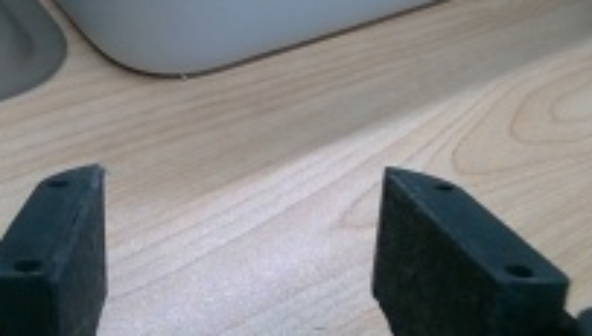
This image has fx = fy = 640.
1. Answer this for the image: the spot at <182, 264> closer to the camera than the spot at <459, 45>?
Yes.
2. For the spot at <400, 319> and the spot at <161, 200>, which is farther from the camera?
I'd go with the spot at <161, 200>.
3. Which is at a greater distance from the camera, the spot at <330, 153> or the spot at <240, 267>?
The spot at <330, 153> is further away.
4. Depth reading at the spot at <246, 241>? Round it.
Roughly 16 cm from the viewpoint.
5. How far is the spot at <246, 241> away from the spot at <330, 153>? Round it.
Approximately 4 cm.
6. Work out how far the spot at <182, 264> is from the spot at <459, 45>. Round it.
Roughly 15 cm in a straight line.
